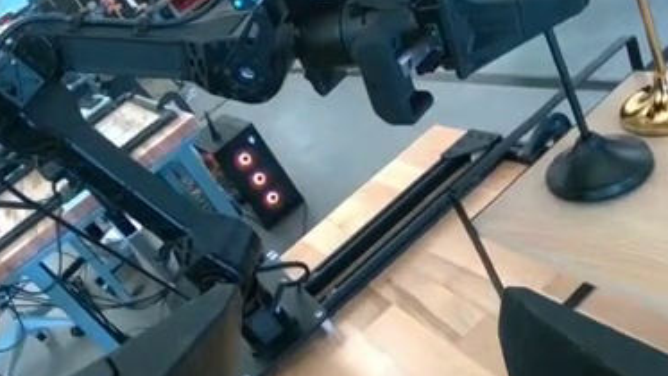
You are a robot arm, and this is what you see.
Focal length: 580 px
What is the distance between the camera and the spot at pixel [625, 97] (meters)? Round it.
Looks like 0.46 meters.
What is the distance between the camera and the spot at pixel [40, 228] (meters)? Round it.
Looks like 1.74 meters.
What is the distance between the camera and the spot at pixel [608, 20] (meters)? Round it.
Looks like 2.75 meters.
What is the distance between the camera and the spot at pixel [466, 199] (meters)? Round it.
Looks like 0.72 meters.
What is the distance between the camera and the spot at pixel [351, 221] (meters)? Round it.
Looks like 0.81 meters.
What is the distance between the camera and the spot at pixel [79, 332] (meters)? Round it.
Looks like 2.99 meters.
